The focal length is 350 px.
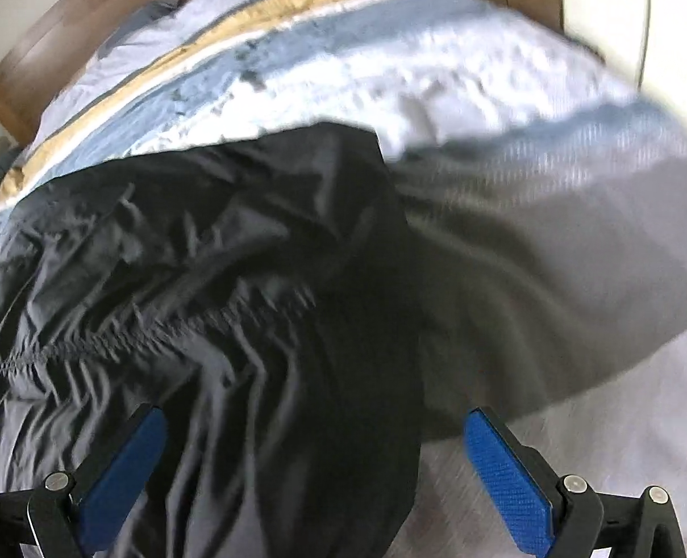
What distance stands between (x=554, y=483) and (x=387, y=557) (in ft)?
0.473

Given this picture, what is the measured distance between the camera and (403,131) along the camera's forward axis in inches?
13.03

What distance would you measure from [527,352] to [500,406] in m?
0.038

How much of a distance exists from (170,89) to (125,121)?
0.131m

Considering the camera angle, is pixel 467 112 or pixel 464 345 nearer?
pixel 464 345

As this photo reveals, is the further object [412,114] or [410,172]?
[412,114]

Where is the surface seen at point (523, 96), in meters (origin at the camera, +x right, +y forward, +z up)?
(0.209, 0.325, 0.211)

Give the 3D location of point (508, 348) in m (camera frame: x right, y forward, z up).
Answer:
(0.103, 0.198, -0.041)

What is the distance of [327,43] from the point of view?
1.738 ft

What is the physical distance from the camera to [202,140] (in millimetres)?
458

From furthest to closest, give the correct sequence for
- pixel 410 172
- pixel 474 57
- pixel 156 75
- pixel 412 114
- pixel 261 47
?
pixel 156 75, pixel 261 47, pixel 474 57, pixel 412 114, pixel 410 172

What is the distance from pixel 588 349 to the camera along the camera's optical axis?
0.183 meters

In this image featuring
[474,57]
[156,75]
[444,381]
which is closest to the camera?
[444,381]

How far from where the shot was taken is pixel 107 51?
847 mm

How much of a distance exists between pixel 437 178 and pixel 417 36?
372 millimetres

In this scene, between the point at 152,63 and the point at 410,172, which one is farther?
the point at 152,63

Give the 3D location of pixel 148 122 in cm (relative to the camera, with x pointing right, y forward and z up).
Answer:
(-38.4, 58.1, 32.6)

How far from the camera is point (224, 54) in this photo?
2.211 feet

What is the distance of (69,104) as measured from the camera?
0.847 meters

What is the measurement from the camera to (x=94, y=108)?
0.837 metres

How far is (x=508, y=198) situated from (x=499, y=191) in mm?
10

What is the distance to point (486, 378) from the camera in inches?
7.60

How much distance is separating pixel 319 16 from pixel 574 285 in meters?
0.820
